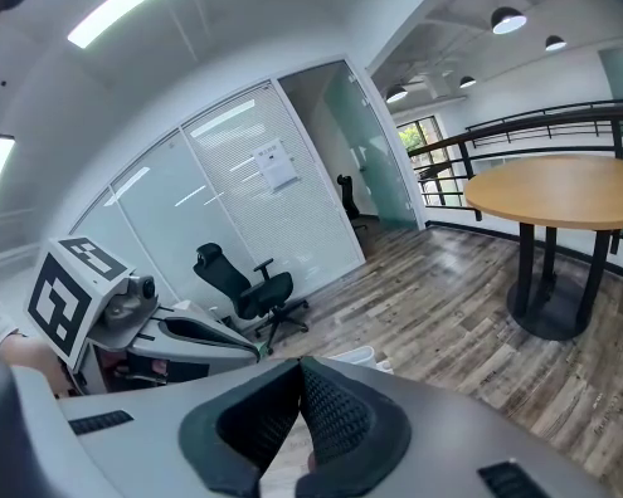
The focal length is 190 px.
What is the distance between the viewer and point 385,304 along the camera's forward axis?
4.799 feet

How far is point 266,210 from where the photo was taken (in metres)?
1.937

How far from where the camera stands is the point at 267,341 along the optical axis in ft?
5.255

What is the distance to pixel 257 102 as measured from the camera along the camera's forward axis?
170.1 centimetres

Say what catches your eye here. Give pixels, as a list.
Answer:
- dustpan (355, 357)

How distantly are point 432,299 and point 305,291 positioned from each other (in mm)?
1343

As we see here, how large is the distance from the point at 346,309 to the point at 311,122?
3.058 meters

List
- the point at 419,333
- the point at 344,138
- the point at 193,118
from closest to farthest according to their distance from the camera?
the point at 419,333
the point at 193,118
the point at 344,138

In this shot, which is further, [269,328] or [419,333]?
[269,328]

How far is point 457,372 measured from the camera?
28.51 inches

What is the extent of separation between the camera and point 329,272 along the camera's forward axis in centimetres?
219.1

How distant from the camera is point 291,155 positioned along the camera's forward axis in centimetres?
187.9

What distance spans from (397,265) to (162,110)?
3070 millimetres

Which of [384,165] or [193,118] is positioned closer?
[193,118]

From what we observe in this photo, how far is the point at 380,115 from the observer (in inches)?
76.76

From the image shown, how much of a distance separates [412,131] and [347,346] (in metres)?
7.302

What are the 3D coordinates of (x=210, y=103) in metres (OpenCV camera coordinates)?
(-1.030, -1.552, 1.595)

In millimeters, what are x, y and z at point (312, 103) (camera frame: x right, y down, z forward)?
(44, -2401, 2751)
